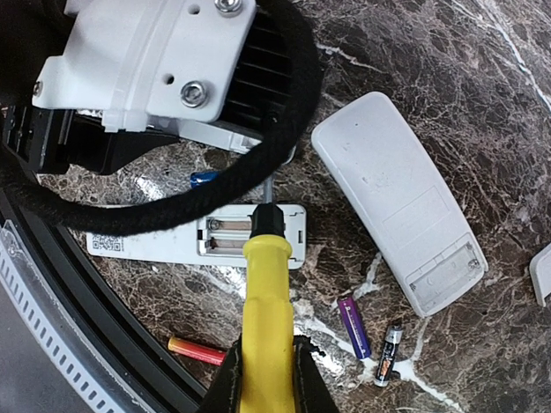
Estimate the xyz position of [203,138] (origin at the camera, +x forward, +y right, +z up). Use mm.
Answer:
(175, -43, 41)

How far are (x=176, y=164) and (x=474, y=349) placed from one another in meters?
0.243

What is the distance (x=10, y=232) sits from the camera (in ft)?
0.698

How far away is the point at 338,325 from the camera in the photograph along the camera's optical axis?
6.97 inches

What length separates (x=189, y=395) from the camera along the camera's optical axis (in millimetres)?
191

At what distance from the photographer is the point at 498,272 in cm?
16.2

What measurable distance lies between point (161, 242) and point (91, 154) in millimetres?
74

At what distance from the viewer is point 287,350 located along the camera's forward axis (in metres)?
0.085

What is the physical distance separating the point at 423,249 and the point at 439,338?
70 mm

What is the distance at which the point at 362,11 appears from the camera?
176 mm

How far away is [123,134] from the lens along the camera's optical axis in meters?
0.118

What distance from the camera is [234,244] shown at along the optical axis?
169 millimetres

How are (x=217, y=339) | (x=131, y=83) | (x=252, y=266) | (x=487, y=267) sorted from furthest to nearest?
(x=217, y=339)
(x=487, y=267)
(x=252, y=266)
(x=131, y=83)

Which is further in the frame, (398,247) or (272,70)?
(398,247)

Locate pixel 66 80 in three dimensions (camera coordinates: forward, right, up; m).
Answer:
(0.068, -0.061, 0.037)

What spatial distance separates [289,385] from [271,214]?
65 mm

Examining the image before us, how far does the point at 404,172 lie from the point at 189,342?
0.173 m

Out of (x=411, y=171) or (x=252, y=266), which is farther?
(x=411, y=171)

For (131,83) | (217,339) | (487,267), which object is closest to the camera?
(131,83)

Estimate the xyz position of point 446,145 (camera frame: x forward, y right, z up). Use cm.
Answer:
(16.8, 10.9, 3.8)

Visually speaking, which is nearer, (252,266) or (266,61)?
(266,61)

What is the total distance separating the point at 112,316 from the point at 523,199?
313mm

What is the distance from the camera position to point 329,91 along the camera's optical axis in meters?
0.179
